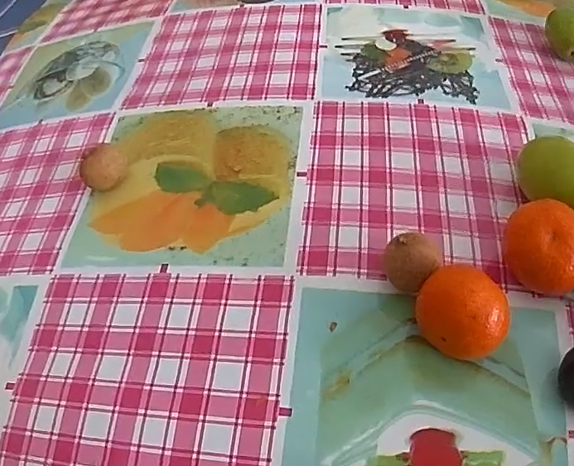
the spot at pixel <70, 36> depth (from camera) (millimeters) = 399
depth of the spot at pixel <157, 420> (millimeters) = 187
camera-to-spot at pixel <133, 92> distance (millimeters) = 327
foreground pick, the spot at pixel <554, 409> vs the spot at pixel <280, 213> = spot at pixel <554, 409>
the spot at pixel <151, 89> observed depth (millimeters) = 325
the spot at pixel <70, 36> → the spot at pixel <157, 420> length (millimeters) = 358
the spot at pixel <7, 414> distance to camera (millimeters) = 193
